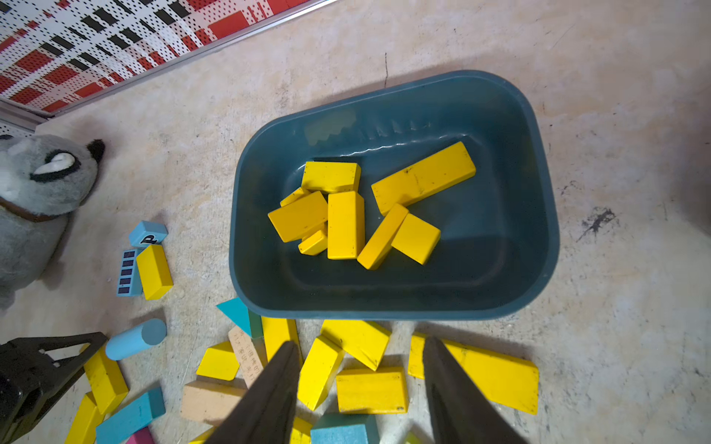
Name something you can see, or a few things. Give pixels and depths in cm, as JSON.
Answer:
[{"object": "bin", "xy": [538, 185], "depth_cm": 15.9}]

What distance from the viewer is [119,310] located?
34.2 centimetres

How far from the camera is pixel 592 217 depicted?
19.8cm

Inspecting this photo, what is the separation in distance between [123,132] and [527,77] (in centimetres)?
59.0

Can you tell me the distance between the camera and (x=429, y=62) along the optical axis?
271mm

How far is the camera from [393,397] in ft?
0.670

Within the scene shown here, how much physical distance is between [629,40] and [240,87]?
1.406 ft

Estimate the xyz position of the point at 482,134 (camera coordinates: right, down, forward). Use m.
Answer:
(0.114, -0.071, 0.227)

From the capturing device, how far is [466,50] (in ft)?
0.854

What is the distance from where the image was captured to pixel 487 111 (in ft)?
0.665

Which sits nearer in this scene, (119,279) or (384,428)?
(384,428)

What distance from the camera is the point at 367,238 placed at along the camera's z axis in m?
0.249

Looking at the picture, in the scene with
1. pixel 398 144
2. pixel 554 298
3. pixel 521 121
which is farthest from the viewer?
pixel 398 144

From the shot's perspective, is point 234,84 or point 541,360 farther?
point 234,84

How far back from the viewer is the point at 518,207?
0.638 ft

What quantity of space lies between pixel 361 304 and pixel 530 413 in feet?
0.480

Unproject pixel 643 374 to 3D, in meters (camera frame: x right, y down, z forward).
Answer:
(0.198, 0.101, 0.172)

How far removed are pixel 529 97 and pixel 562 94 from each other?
2.6 cm
